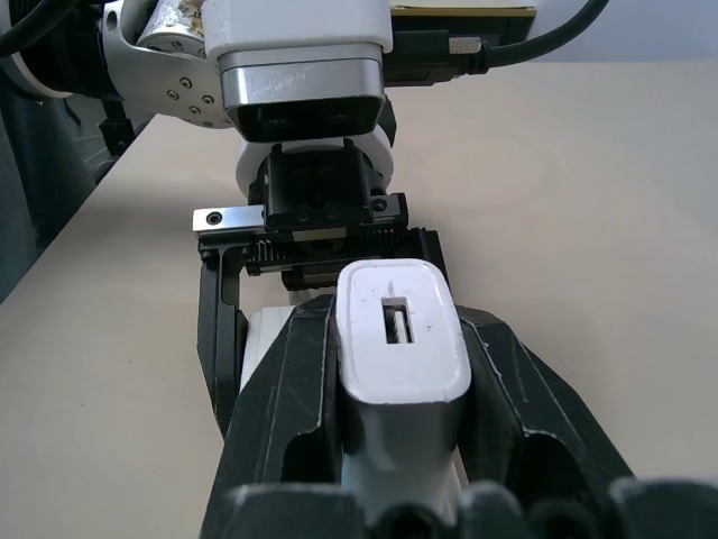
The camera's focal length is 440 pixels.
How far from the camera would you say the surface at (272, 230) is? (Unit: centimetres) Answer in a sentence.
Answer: I'd estimate 15 centimeters.
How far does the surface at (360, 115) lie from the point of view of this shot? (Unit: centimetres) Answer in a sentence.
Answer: I'd estimate 12 centimeters.
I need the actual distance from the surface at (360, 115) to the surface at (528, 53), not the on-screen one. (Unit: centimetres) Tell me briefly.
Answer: 5 centimeters
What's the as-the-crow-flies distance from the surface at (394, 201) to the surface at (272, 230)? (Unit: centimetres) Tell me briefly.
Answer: Roughly 4 centimeters.
